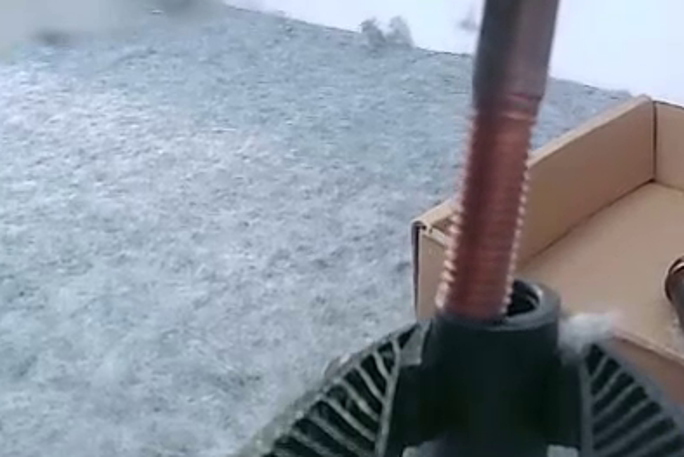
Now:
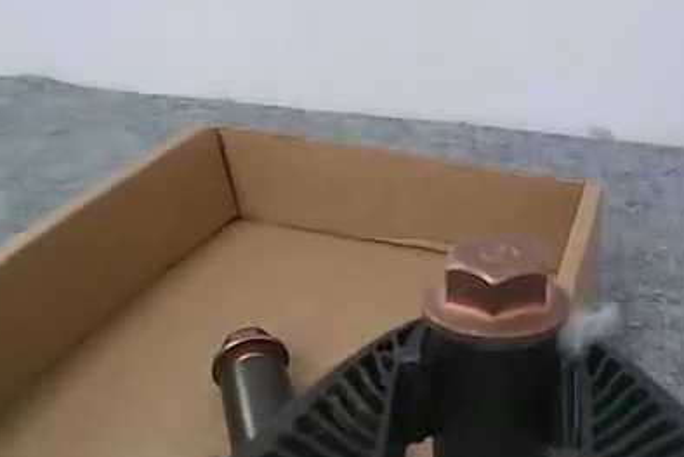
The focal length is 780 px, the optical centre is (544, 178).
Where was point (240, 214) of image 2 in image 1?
[655, 178]
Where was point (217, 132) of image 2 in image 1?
[654, 105]
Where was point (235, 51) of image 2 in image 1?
[640, 51]
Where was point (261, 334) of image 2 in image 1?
out of view
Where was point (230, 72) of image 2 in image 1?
[631, 69]
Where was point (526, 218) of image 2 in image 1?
out of view
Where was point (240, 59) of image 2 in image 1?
[643, 59]
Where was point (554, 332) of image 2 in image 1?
on the gripper
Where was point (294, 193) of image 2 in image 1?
out of view
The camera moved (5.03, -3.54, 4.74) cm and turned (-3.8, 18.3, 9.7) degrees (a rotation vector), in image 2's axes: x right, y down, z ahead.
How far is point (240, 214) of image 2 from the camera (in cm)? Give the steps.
Same point in image 1: (655, 178)
Lens distortion: small
Corrected for the turn = (655, 178) rotated by (3.8, -18.3, -9.7) degrees = (399, 128)
Parallax in x = 399 − 240 = 159 px
Pixels from centre = 399 − 544 = -145 px
Depth = (focal length × move right − pixels from centre × move ahead) / parallax = (780 × 5.03 − (-145) × 4.74) / 159 = (3923.4 − (-687.3)) / 159 = 4610.7 / 159 = 29.0 cm
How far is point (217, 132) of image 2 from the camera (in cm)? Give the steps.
Same point in image 1: (654, 105)
Lens distortion: small
Corrected for the turn = (654, 105) rotated by (3.8, -18.3, -9.7) degrees = (385, 55)
Parallax in x = 385 − 217 = 168 px
Pixels from centre = 385 − 544 = -159 px
Depth = (focal length × move right − pixels from centre × move ahead) / parallax = (780 × 5.03 − (-159) × 4.74) / 168 = (3923.4 − (-753.66)) / 168 = 4677.06 / 168 = 27.8 cm
